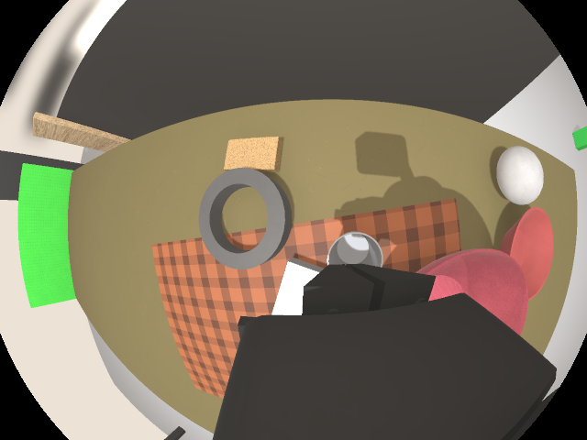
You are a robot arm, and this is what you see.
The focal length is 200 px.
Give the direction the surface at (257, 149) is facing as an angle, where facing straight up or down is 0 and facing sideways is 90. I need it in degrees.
0 deg
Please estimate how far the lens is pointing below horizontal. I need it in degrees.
74 deg
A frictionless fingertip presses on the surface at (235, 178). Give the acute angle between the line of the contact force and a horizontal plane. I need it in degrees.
89 deg
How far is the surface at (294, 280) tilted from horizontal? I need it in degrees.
0 deg
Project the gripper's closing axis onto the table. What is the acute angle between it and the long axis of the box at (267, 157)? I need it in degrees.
5 deg
